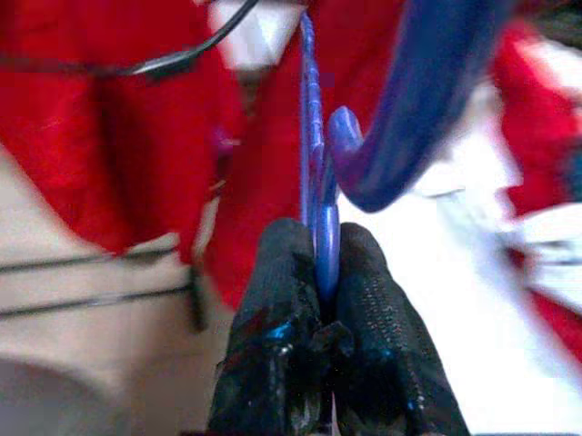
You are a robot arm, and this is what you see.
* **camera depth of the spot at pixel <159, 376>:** 82.5 cm
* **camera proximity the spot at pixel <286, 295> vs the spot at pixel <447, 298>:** the spot at pixel <286, 295>
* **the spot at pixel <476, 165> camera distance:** 34.4 cm
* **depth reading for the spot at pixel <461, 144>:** 35.2 cm
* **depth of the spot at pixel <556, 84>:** 32.7 cm
